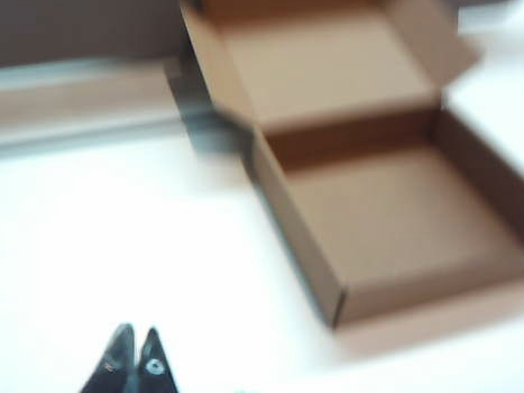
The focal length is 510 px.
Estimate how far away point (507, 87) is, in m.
0.638
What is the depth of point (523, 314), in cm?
40.4
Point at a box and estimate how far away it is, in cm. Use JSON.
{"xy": [330, 51], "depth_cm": 57.4}
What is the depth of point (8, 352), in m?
0.395
